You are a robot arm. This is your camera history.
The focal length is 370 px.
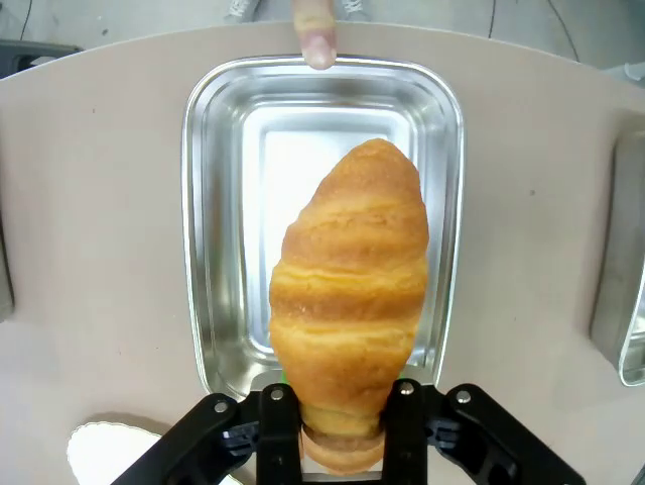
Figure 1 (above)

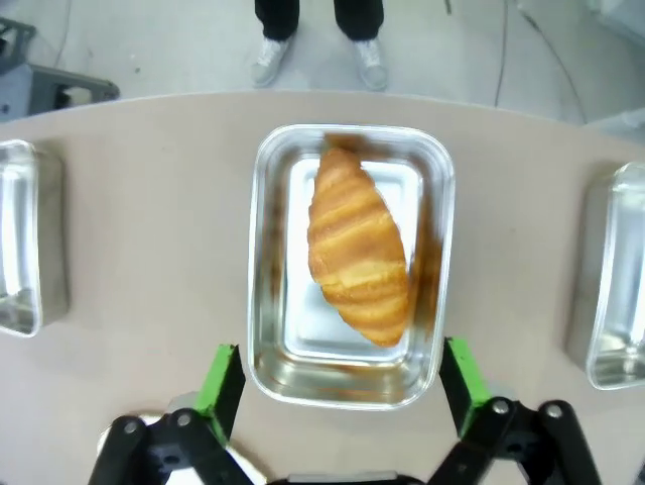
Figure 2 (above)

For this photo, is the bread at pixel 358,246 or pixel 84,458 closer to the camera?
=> The bread at pixel 358,246 sits closer.
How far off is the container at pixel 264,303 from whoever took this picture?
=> Around 25.2 cm.
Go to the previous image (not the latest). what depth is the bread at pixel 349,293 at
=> Somewhere near 10.5 cm.
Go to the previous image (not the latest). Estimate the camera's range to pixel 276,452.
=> The camera is 8.1 cm from pixel 276,452.
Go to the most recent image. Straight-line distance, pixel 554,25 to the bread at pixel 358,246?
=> roughly 146.7 cm
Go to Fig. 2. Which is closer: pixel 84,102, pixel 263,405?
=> Pixel 263,405 sits closer.
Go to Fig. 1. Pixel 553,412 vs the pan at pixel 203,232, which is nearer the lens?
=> That would be the pan at pixel 203,232.
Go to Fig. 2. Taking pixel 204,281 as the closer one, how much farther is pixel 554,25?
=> My estimate is 72.0 cm.
